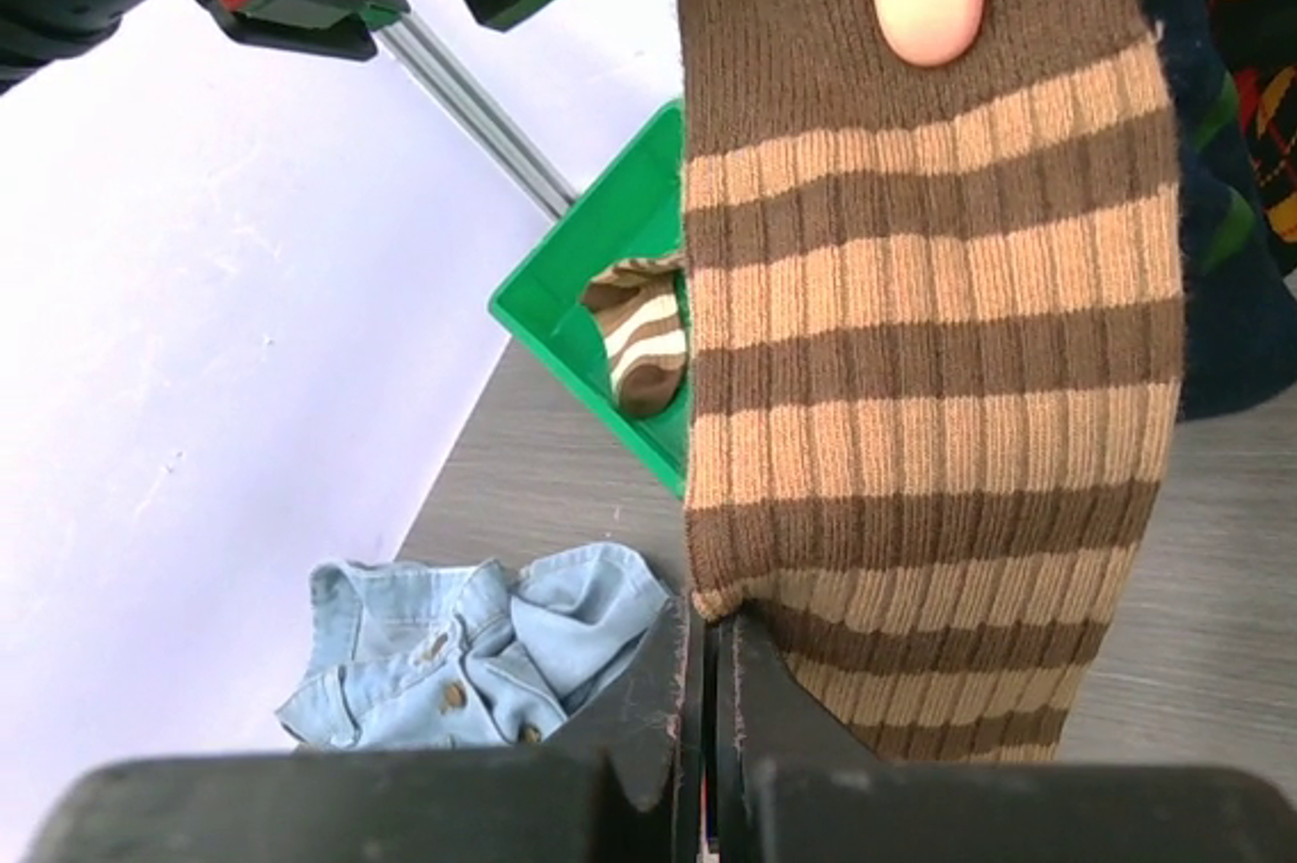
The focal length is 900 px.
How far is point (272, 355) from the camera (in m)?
0.749
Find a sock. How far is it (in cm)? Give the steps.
Location: (937, 270)
Edges: (693, 369), (1180, 364)
Size in pixels = sqrt((1180 - 693)^2 + (369 - 364)^2) = 487 px
Actual size: about 6.8 cm
Depth = focal length * actual size / size in pixels = 900 * 6.8 / 487 = 12.6 cm
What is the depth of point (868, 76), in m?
0.130
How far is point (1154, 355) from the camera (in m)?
0.123
